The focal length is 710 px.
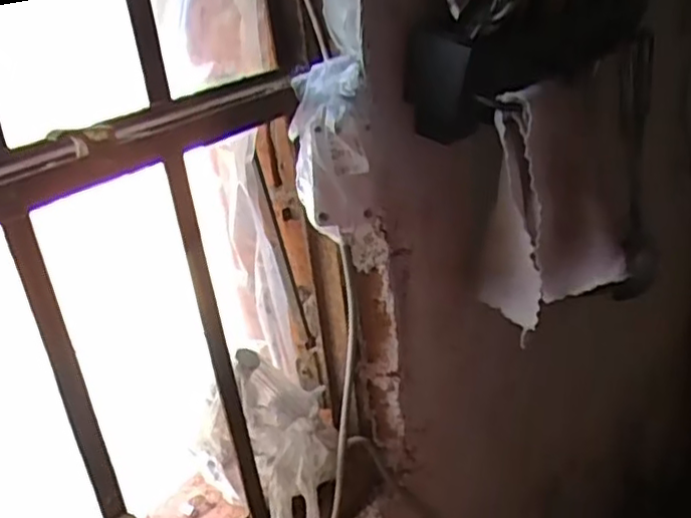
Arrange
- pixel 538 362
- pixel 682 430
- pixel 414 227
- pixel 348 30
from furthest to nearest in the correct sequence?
pixel 682 430 > pixel 538 362 > pixel 414 227 > pixel 348 30

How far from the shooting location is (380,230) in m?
0.695

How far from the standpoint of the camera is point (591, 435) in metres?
1.667

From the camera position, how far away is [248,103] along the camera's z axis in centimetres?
58.5

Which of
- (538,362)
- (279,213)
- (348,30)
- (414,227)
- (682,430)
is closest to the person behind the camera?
(348,30)

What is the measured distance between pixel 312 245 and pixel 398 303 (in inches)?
4.25

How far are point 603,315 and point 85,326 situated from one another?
1.102 metres

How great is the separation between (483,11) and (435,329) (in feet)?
1.107

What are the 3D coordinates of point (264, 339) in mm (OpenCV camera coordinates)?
(-98, 98, 859)

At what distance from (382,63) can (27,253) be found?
1.123 feet

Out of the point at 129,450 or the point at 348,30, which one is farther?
the point at 129,450

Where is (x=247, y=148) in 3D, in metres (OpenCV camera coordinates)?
(-0.094, -0.107, 0.686)

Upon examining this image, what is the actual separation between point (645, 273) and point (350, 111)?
2.002 ft

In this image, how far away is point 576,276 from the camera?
0.674 metres

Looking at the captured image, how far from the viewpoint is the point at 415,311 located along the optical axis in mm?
757

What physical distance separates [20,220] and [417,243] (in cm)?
37.4

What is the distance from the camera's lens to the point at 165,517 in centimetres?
74.7

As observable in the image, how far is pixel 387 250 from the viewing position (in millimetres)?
699

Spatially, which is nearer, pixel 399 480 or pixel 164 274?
pixel 164 274

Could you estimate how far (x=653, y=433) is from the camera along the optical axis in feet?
5.621

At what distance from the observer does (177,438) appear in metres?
0.787

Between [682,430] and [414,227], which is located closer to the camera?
[414,227]

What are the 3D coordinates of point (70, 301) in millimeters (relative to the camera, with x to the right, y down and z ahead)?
(-290, 45, 751)
